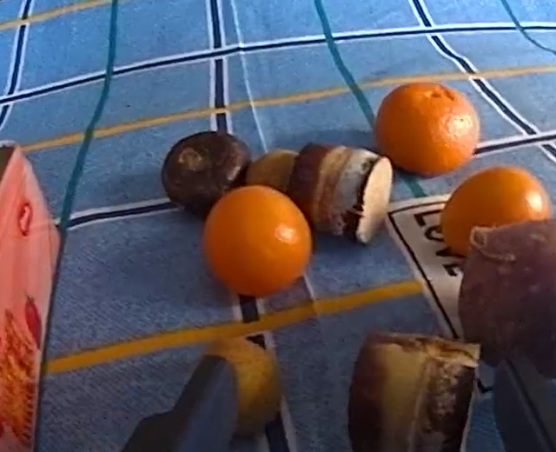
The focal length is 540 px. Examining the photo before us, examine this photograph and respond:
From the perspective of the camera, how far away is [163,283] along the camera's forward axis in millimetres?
192

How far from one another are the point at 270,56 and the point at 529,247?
0.263 metres

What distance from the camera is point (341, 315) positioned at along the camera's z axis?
0.171 meters

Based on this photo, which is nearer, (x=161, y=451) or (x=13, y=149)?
(x=161, y=451)

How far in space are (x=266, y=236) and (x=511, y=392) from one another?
96mm

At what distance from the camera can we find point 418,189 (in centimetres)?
22.1

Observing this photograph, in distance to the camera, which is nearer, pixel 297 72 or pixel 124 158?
pixel 124 158

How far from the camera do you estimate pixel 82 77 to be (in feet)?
1.136

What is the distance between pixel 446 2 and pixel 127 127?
0.264m

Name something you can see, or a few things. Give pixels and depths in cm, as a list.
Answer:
- cut stub (416, 395): 11.4 cm
- big purple root (539, 293): 11.6 cm

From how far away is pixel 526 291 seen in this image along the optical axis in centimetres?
11.8

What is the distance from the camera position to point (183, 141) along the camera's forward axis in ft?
0.731

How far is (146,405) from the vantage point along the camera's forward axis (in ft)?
0.497

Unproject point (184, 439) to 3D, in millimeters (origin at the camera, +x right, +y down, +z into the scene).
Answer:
(-17, 36, 85)

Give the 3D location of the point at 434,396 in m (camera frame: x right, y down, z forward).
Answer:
(0.035, 0.039, 0.113)

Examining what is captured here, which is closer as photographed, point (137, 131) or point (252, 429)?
point (252, 429)

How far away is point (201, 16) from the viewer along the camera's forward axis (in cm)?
37.0

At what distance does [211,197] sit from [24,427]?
0.113 meters
